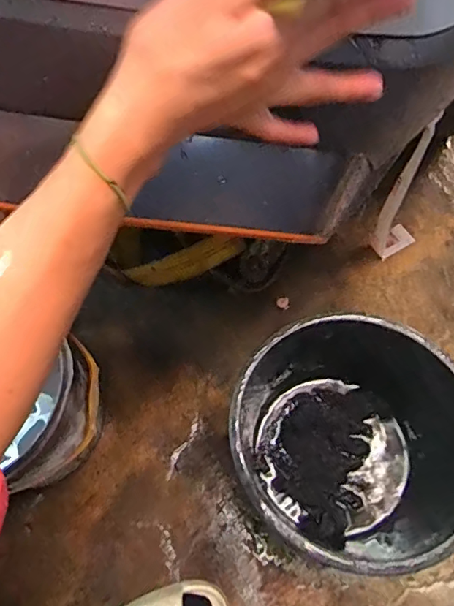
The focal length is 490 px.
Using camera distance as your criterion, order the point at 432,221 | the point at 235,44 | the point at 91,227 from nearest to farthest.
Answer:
the point at 235,44 < the point at 91,227 < the point at 432,221

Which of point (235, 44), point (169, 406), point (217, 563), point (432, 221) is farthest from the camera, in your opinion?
point (432, 221)

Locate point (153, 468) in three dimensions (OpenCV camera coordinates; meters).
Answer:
(-0.109, 0.240, 0.727)

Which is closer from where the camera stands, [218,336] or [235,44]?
[235,44]

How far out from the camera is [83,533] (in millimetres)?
693

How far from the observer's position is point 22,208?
0.28 m

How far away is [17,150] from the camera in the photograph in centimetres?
33.2

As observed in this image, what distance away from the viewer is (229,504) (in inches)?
27.99

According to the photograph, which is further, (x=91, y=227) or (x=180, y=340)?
(x=180, y=340)

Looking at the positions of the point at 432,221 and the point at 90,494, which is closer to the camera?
the point at 90,494

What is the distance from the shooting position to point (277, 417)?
0.72 metres

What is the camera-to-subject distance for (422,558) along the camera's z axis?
0.48 metres

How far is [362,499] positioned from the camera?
0.67m

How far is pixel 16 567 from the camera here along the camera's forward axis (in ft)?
2.21

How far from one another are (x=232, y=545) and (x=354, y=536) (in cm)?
16.3

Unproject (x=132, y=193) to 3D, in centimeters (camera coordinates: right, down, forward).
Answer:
(-5.4, -6.3, 27.6)

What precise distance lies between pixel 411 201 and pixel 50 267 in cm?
77.4

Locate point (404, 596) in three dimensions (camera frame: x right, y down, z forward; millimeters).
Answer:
(228, 378, 666)

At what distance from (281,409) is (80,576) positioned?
0.35m

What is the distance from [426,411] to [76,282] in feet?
1.78

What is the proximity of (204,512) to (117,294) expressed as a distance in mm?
357

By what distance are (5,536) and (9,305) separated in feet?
1.81

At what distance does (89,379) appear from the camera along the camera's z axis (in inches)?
25.66
